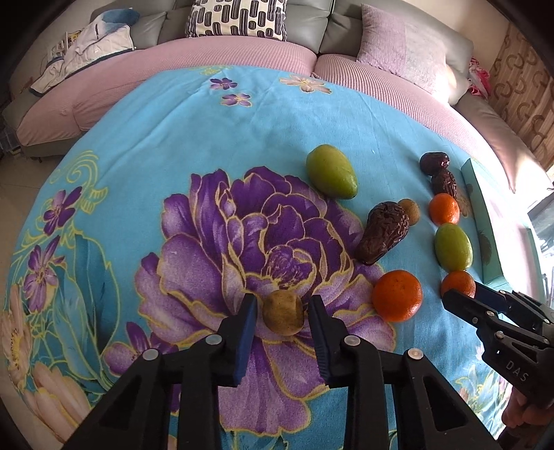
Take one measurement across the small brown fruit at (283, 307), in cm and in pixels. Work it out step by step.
Physical span ≈ 2.7 cm
Endpoints: (283, 289), (283, 336)
Apparent span = 336 - 289 = 47 px
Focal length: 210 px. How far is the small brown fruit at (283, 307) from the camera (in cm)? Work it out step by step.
Distance from the camera = focal length * physical span / apparent span = 210 * 2.7 / 47 = 12.1 cm
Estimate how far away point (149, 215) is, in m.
0.13
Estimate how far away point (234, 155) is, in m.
0.17
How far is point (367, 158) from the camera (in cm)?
20.8
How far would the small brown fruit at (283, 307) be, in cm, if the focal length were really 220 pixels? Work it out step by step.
Distance from the camera = focal length * physical span / apparent span = 220 * 2.7 / 47 = 12.6 cm
